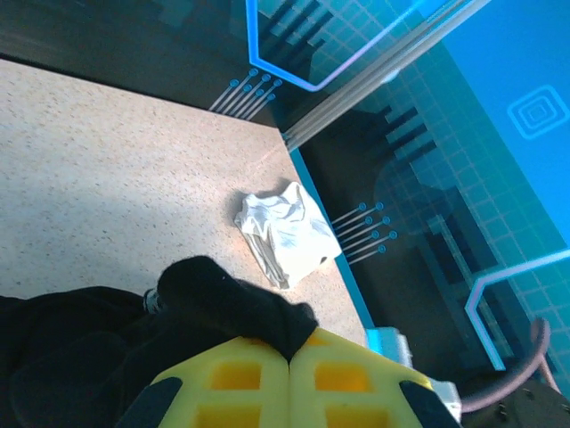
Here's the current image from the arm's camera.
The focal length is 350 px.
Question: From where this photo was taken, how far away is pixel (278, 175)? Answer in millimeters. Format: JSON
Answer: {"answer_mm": 796}

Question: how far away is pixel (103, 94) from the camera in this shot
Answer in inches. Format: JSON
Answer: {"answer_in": 21.3}

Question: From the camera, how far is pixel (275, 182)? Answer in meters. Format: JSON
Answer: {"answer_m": 0.776}

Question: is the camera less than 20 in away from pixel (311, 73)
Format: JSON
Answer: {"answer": false}

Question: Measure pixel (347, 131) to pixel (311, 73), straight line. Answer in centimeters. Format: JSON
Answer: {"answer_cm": 18.2}

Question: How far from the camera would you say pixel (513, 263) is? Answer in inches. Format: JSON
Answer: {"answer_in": 25.2}

